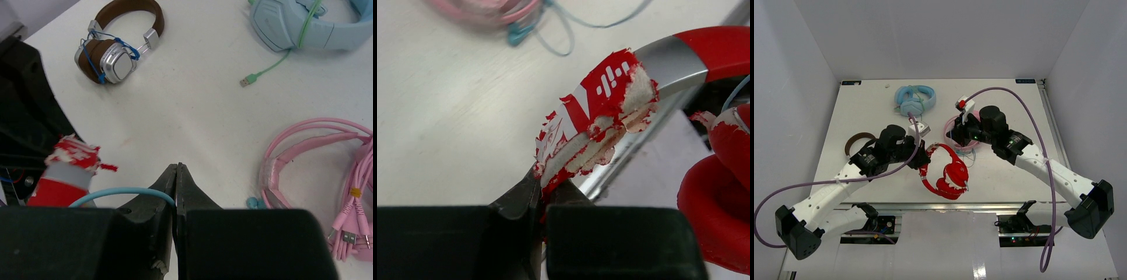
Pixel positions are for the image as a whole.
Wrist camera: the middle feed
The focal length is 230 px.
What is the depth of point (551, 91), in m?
0.34
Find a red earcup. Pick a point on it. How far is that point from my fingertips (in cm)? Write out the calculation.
Where the fingertips would meet: pixel (550, 168), depth ~ 14.9 cm
Red earcup: pixel (718, 204), depth ~ 14.2 cm
Forward = object depth - fingertip depth = 14.2 - 14.9 = -0.7 cm
Right of the fingertips ~ 10.5 cm
Down from the fingertips ~ 2.2 cm
Total distance = sqrt(forward**2 + right**2 + down**2) = sqrt((-0.7)**2 + 10.5**2 + 2.2**2) = 10.8 cm
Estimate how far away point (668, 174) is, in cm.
40.4
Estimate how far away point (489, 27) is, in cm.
31.1
